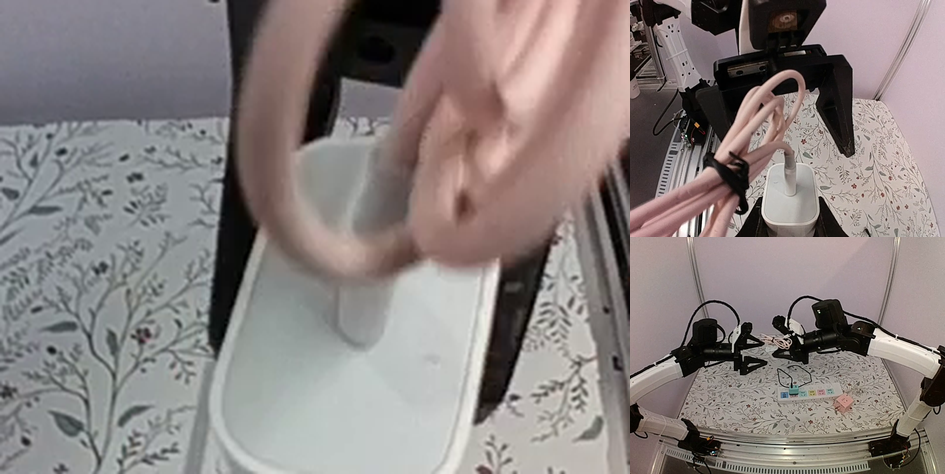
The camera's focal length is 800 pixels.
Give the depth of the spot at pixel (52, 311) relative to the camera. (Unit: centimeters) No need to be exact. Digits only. 60
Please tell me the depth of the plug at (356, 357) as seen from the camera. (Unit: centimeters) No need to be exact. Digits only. 8
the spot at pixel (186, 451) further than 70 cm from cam no
